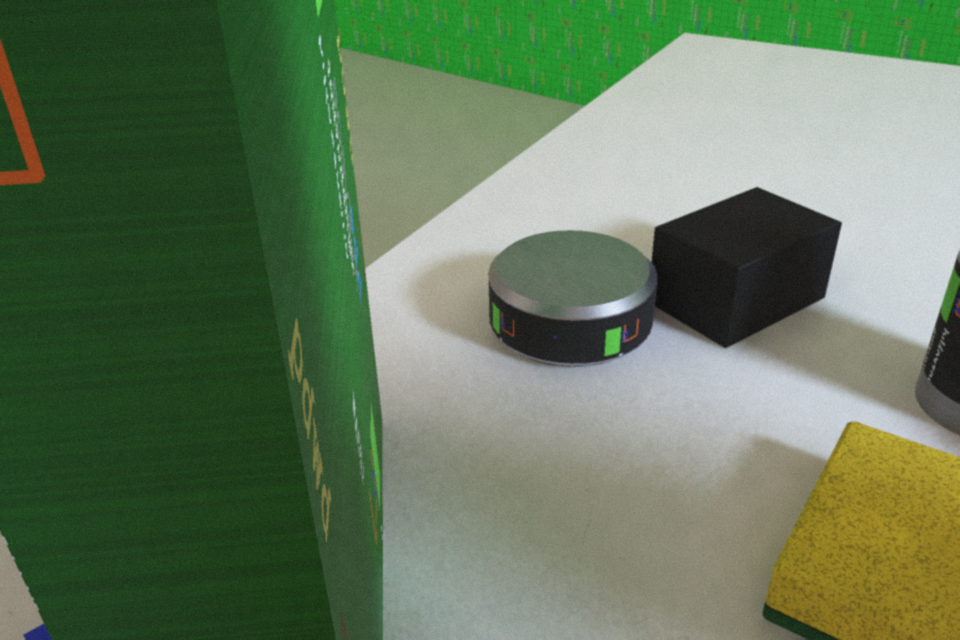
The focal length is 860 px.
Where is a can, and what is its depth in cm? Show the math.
Location: (571, 297)
Edges: (489, 298), (655, 298)
Size in the image = 655 - 489 = 166 px
Physical size: about 8.1 cm
Distance from the camera = focal length * physical size / size in the image = 860 * 8.1 / 166 = 42.0 cm
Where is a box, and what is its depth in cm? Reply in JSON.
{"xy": [743, 264], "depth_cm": 40.6}
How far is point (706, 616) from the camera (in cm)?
29.8
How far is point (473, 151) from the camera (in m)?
3.008
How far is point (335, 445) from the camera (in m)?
0.192
